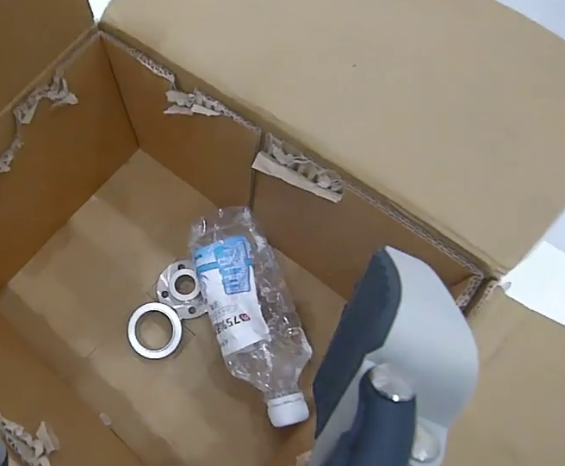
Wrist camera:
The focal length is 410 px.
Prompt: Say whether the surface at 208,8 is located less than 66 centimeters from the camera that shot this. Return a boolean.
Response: true

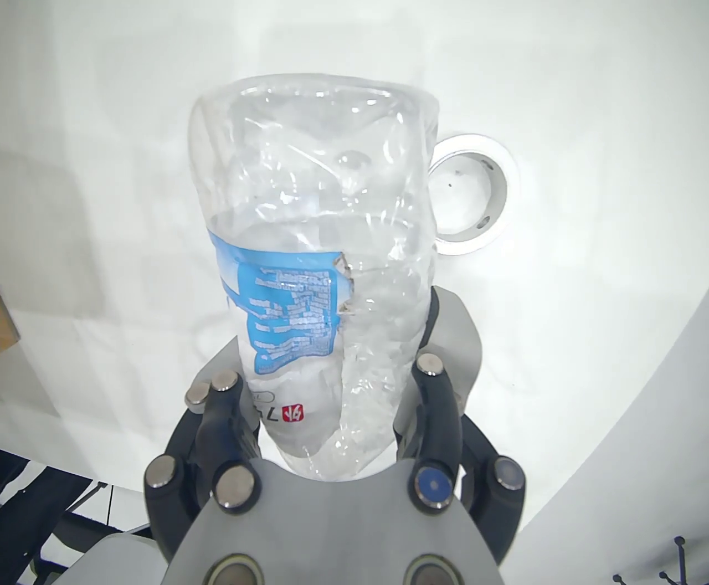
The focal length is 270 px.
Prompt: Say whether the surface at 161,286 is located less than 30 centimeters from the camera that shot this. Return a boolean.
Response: true

